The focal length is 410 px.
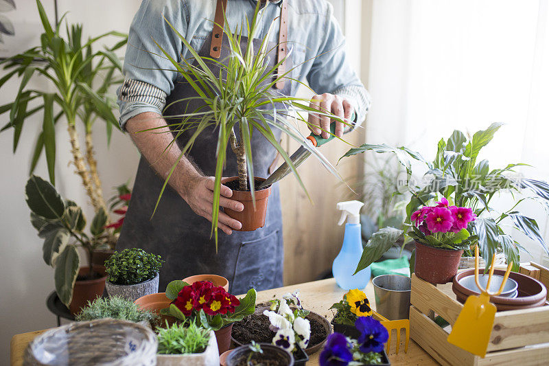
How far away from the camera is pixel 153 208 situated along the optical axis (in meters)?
1.42

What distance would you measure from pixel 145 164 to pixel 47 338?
0.86 m

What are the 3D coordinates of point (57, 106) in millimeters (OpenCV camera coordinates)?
(-1212, -425, 2314)

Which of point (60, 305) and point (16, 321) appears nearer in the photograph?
point (60, 305)

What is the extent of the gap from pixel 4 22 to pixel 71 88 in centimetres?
44

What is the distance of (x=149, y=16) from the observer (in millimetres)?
1184

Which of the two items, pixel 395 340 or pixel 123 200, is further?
pixel 123 200

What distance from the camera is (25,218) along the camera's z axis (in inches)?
90.1

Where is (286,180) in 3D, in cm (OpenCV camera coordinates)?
(7, -1, 231)

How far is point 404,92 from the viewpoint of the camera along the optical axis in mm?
2156

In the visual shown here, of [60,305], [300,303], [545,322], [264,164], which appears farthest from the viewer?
[60,305]

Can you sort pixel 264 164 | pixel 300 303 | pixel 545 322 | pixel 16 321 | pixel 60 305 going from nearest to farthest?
pixel 545 322
pixel 300 303
pixel 264 164
pixel 60 305
pixel 16 321

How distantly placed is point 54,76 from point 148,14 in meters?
1.44

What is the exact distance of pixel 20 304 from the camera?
2.34 m

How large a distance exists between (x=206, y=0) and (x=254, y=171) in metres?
0.55

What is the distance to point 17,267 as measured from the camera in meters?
2.30

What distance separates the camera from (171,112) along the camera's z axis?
135 cm

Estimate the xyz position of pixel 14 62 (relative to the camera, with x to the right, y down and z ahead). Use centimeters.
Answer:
(-130, -60, 207)

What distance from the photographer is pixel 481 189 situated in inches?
37.7

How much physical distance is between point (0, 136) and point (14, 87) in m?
0.27

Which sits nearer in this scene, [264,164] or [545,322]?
[545,322]

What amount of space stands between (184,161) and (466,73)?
126 cm

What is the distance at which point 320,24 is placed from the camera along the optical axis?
4.70 ft
